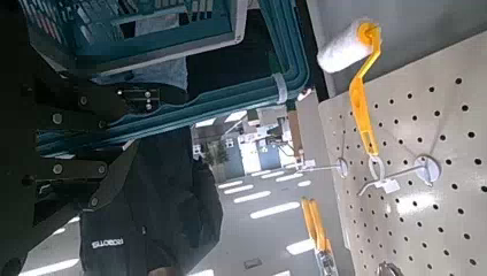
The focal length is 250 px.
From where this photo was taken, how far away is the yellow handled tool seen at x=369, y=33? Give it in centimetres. 26.4cm
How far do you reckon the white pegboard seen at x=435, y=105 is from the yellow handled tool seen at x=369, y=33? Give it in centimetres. 11.9cm
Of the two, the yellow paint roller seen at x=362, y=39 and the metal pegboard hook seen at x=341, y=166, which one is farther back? The metal pegboard hook
